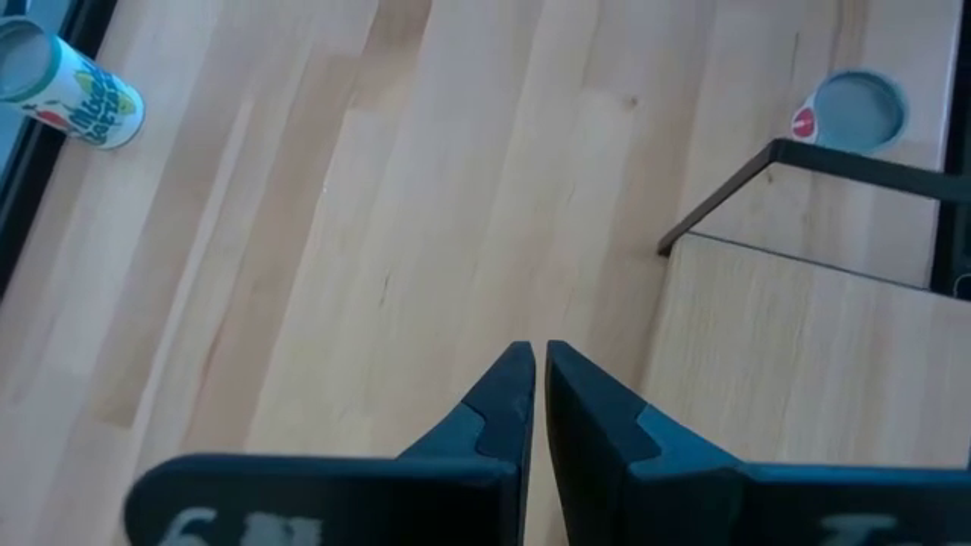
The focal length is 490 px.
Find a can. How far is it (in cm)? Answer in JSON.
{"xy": [58, 88], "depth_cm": 35.4}
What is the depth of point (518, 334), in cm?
37.3
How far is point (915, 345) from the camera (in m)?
0.307
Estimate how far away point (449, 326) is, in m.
0.377
